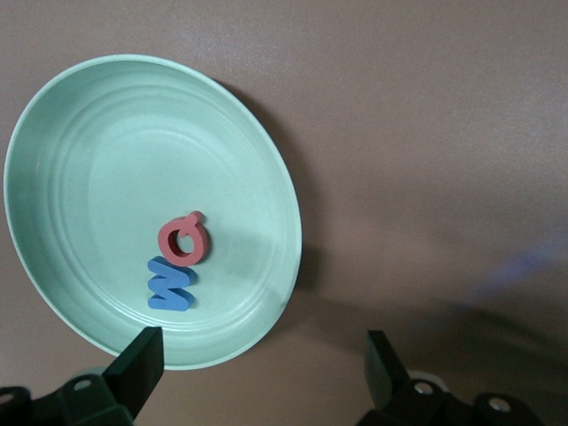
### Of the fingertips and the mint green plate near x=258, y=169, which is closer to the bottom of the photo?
The fingertips.

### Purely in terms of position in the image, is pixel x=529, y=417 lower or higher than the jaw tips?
Lower.

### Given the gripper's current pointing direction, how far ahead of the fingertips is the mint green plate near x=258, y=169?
Approx. 48 millimeters.

